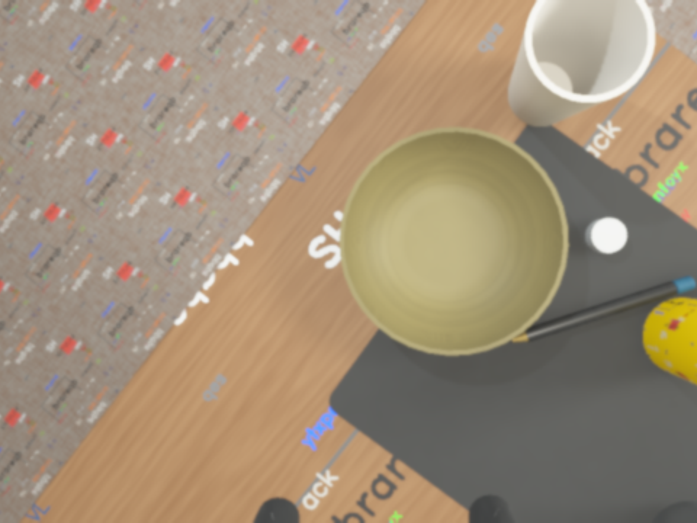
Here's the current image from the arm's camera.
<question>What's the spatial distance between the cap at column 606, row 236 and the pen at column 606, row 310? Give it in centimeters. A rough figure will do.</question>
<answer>About 5 centimeters.</answer>
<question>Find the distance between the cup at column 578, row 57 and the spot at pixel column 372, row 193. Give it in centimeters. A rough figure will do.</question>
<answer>16 centimeters or so.</answer>
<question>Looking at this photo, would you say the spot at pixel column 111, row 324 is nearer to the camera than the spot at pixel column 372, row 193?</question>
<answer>No</answer>
